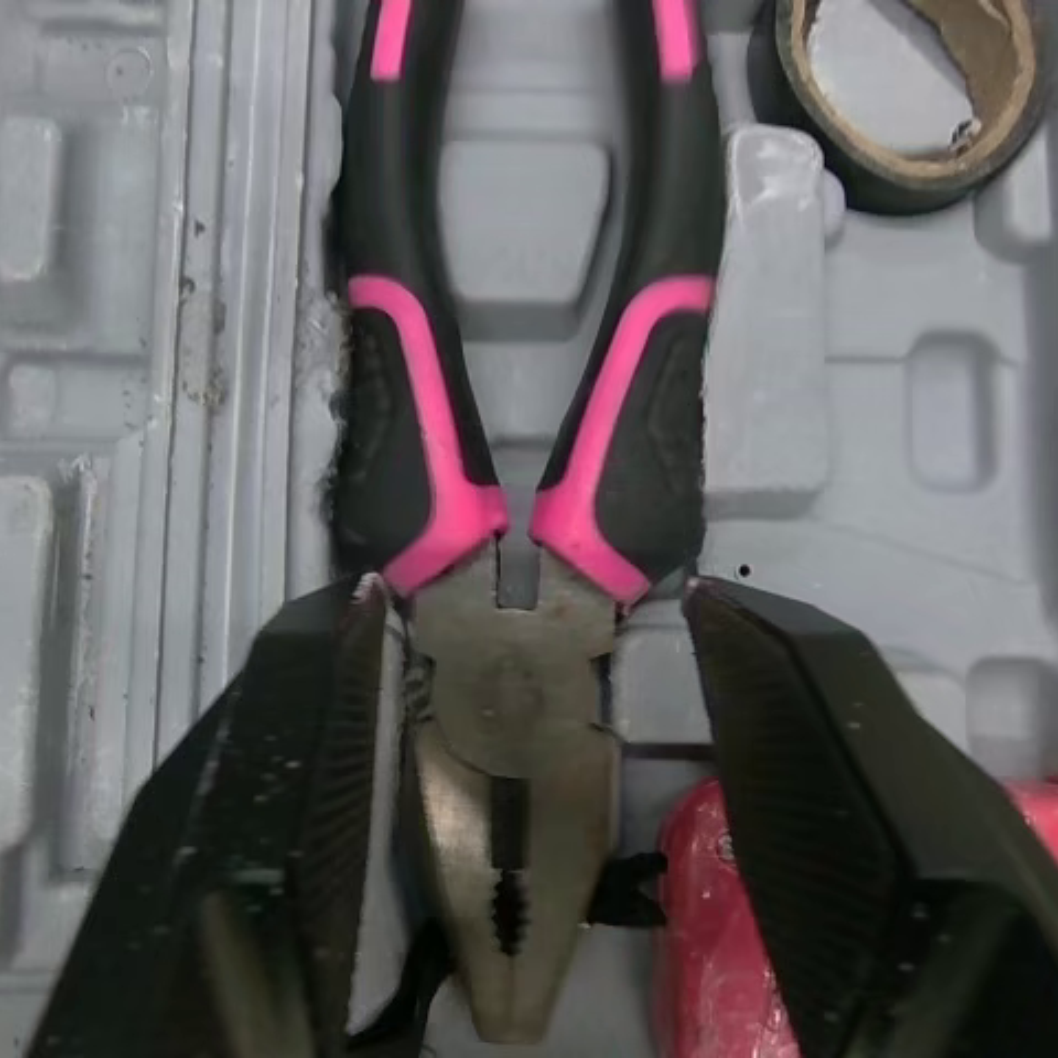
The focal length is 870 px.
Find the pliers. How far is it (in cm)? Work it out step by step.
Position in the image: (512, 750)
Opposite edges: (333, 519), (701, 522)
Size in the image = √((701 − 333)² + (522 − 519)²) = 368 px
Real size ≈ 4.9 cm
Distance = focal length × real size / size in the image = 870 × 4.9 / 368 = 11.6 cm
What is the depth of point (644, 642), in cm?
11.9
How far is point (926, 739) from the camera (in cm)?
6.7
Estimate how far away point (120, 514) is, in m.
0.113
